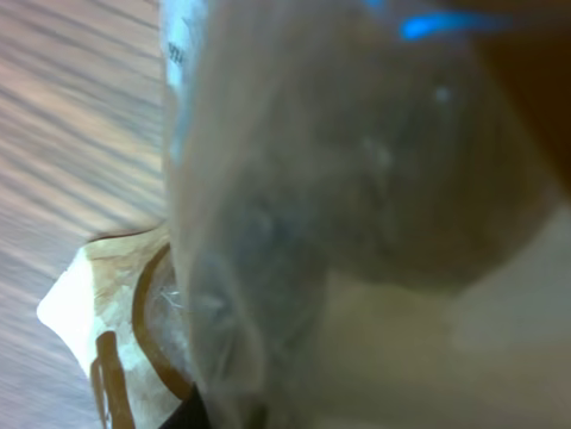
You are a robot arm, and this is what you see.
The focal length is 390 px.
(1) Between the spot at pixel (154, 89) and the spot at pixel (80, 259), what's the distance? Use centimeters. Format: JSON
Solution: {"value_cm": 7.5}
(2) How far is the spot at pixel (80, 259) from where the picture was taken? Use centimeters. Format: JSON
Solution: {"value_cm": 15.6}
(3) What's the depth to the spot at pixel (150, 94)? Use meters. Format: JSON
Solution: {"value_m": 0.139}
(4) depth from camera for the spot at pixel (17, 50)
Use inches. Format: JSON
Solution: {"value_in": 5.3}
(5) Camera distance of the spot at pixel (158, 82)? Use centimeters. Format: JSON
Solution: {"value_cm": 13.8}
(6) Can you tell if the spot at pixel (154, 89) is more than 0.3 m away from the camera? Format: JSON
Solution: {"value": false}
